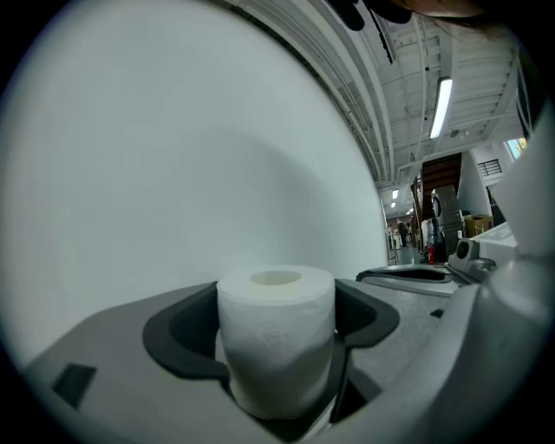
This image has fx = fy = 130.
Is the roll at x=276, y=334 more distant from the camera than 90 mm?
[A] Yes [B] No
B
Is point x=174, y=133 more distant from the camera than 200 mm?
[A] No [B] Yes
A
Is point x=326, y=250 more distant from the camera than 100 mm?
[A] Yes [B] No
A
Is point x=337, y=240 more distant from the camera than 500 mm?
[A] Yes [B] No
B
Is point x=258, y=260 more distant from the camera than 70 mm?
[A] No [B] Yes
B
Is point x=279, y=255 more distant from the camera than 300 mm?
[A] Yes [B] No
B
